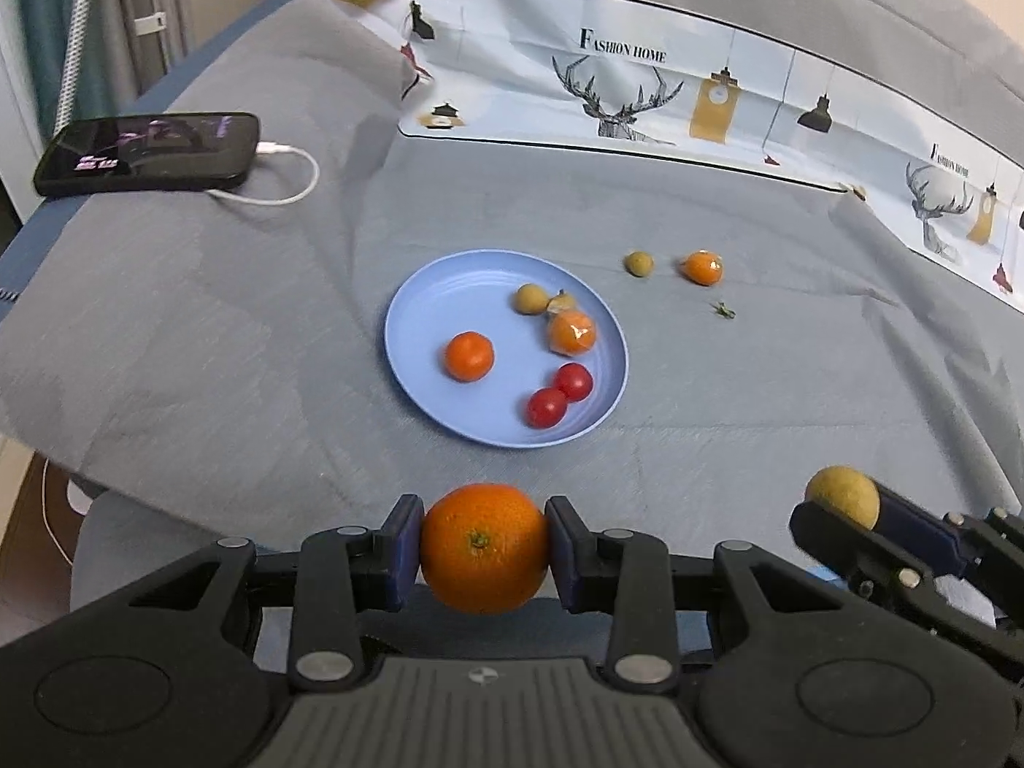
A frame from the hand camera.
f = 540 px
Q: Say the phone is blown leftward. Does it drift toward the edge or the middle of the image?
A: The edge.
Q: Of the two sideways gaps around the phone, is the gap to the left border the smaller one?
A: Yes.
